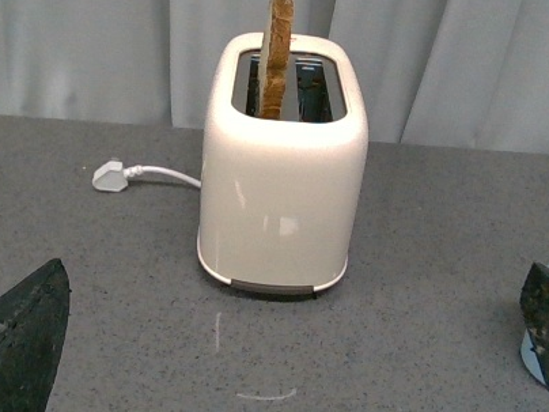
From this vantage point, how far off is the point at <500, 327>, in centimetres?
It's about 48.6 cm away.

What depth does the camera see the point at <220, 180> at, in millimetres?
417 mm.

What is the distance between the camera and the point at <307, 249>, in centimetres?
That's 44.9 cm.

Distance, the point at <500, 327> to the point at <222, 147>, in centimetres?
Best guess: 28.9 cm.

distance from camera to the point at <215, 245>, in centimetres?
Somewhere near 45.7 cm.

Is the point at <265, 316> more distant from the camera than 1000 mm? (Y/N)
N

